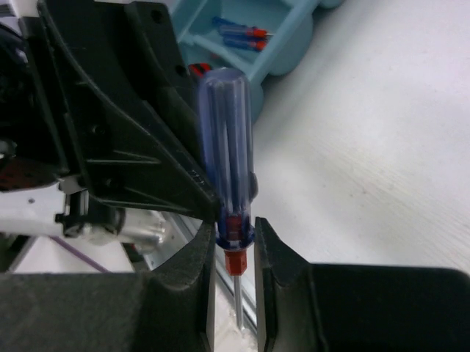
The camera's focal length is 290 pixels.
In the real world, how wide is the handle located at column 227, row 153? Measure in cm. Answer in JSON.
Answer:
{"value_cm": 2.0}
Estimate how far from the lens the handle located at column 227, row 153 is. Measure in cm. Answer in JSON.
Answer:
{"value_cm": 11.8}
